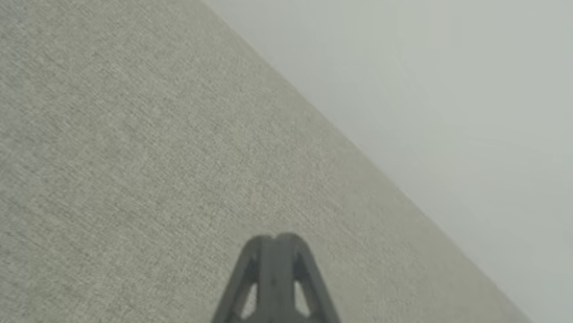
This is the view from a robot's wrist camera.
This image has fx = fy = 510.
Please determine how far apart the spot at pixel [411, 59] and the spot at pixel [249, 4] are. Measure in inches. 7.9 inches
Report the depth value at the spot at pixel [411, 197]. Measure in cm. 72.3 centimetres
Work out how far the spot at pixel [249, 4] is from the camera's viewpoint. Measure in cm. 61.5 centimetres
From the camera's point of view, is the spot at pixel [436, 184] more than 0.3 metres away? Yes
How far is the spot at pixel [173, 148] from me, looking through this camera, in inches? 10.8 inches
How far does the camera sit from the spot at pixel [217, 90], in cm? 34.7 centimetres
